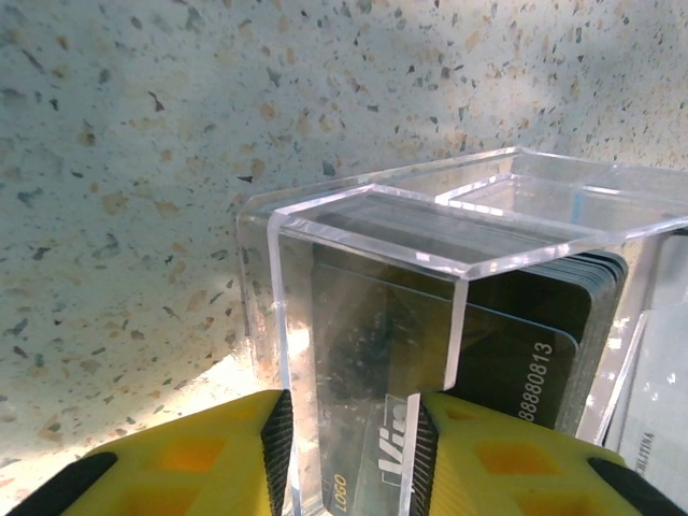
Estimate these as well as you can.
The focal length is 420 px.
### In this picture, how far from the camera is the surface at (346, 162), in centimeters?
Approx. 9.9 cm.

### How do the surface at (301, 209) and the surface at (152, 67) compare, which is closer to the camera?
The surface at (152, 67).

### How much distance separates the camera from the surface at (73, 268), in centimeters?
Approx. 7.4 cm.

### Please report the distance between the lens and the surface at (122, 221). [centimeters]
Approx. 7.6 cm.

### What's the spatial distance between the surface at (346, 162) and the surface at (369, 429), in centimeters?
Approx. 6.0 cm.

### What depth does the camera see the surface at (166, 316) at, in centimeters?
Approx. 8.7 cm.

